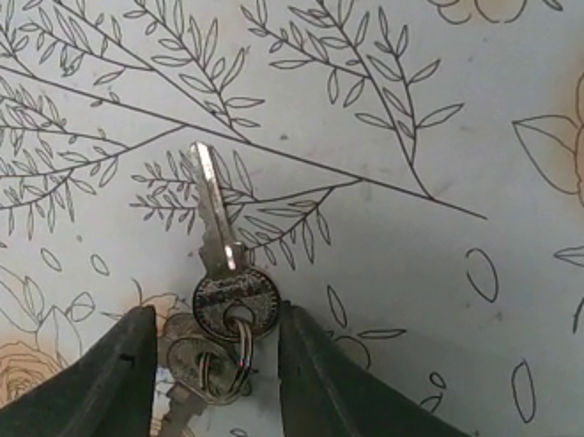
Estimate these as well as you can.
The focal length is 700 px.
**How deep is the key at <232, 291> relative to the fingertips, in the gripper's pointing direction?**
0.8 cm.

